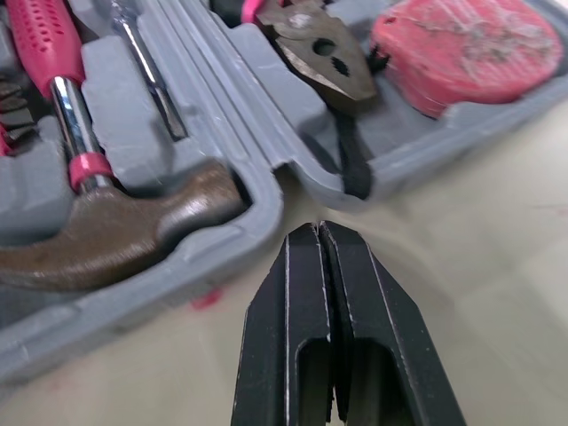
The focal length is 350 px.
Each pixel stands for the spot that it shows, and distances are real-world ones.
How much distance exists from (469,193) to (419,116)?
3.2 centimetres

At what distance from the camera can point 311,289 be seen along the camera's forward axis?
67 millimetres

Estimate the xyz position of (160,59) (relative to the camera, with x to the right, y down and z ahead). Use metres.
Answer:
(-0.044, -0.055, 0.124)

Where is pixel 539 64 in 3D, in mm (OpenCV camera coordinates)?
(84, -49, 112)

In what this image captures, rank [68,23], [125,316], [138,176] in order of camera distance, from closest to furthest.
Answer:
[125,316] → [138,176] → [68,23]

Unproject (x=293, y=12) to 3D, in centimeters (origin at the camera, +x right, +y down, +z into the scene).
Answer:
(0.4, -7.7, 13.2)

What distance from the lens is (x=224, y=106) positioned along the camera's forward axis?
11.2 cm

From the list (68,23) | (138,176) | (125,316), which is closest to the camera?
(125,316)

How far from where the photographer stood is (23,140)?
10.9 cm

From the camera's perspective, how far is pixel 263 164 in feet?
0.330

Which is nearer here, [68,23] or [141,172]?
[141,172]

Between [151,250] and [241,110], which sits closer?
[151,250]

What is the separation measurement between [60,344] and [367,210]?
3.42 inches

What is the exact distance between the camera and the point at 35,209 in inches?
3.91

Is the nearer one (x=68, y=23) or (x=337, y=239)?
(x=337, y=239)

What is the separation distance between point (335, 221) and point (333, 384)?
0.055 metres

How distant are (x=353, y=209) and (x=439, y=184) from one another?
0.102 feet

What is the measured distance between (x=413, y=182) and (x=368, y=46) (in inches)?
2.39

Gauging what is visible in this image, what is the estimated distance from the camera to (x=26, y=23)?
0.131 metres

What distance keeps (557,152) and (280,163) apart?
93 mm

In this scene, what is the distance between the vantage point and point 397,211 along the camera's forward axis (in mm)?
106

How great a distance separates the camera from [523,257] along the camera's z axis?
0.099 meters

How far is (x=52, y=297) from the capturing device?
0.299 ft
